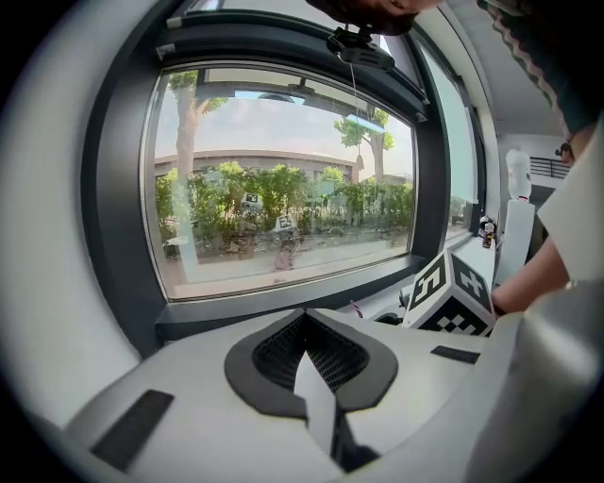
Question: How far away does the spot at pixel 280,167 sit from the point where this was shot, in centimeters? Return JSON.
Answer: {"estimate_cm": 29.7}

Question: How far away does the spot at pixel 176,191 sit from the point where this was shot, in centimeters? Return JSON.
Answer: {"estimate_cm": 22.8}

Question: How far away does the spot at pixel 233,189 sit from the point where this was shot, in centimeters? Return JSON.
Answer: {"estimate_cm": 27.2}

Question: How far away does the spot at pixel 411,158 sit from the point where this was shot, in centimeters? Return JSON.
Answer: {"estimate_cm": 46.1}

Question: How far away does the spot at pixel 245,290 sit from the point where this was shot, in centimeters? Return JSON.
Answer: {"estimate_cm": 33.0}

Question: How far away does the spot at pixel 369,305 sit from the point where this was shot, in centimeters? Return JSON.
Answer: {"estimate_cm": 34.5}

